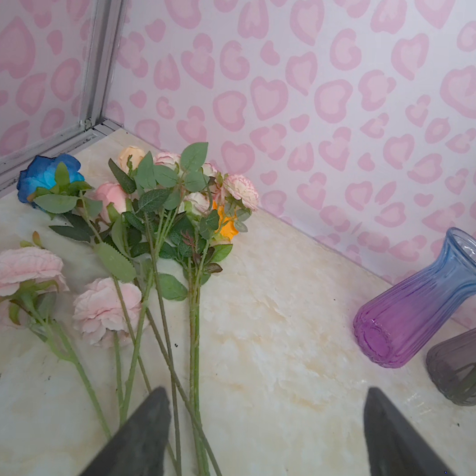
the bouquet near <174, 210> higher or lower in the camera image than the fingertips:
higher
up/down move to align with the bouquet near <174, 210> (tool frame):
down by 86 mm
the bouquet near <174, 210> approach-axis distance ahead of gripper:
353 mm
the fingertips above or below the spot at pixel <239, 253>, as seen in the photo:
below
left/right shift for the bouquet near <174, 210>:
left by 127 mm
